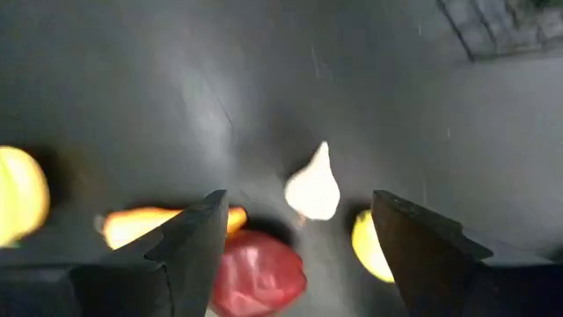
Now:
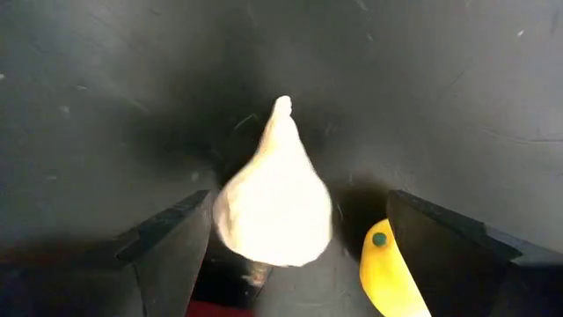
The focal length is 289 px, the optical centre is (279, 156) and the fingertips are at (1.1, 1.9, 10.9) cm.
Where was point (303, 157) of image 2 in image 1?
[330, 171]
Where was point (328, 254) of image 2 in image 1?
[334, 221]
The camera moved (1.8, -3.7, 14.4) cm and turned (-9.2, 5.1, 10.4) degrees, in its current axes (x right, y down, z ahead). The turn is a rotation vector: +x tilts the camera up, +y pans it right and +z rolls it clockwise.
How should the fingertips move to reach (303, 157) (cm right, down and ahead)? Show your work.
Match in image 1: (330, 171)
Lens distortion: small
Without the rotation = (330, 171) rotated by (9.2, -5.1, -10.4) degrees = (302, 118)
Shift in y = 118 - 157 = -39 px
Pixels from centre = 118 - 156 = -38 px
Depth = (focal length × move down - pixels from centre × move ahead) / shift = (289 × (-3.7) - (-38) × 14.4) / (-39) = (-1069.3 - (-547.2)) / (-39) = -522.1 / (-39) = 13.4 cm
Right of the camera = (x - centre x) × depth / focal length = (303 - 279) × 13.4 / 289 = 1.1 cm
Down from the camera = (y - centre y) × depth / focal length = (157 - 156) × 13.4 / 289 = 0.0 cm
From the fingertips = (right, down, depth) - fingertips = (1.1, 0.0, 13.4) - (1.1, 1.9, 10.9) = (0.0, -1.9, 2.5) cm
Is that point where the fingertips would close? no
